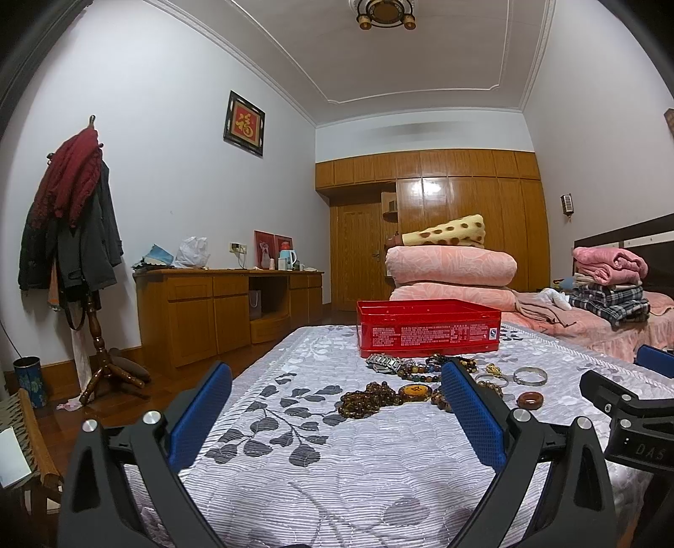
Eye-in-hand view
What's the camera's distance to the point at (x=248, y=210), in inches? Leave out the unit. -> 101.8
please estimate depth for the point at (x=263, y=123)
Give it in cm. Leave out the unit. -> 266.3
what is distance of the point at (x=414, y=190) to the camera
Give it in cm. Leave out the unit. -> 344.0
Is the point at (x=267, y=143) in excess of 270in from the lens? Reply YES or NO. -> NO.
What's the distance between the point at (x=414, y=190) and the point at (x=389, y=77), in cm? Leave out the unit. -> 173.2
